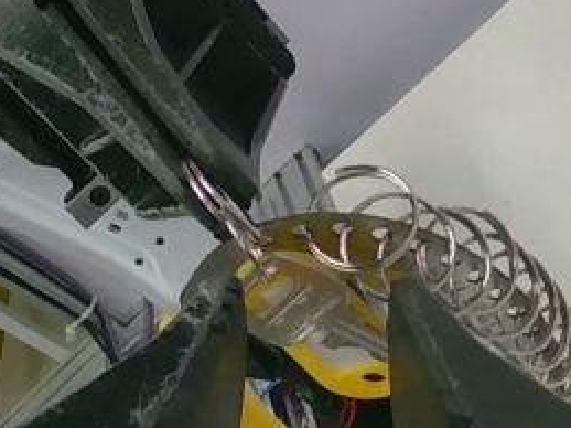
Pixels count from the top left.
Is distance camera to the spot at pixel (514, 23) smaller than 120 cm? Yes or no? yes
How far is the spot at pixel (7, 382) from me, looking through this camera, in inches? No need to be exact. about 119 in
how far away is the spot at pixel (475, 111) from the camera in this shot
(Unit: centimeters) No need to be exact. about 71 cm
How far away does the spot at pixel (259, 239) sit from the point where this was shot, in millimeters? about 172 mm
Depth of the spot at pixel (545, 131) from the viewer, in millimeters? about 633 mm
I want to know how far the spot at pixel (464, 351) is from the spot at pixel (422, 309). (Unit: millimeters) about 17 mm
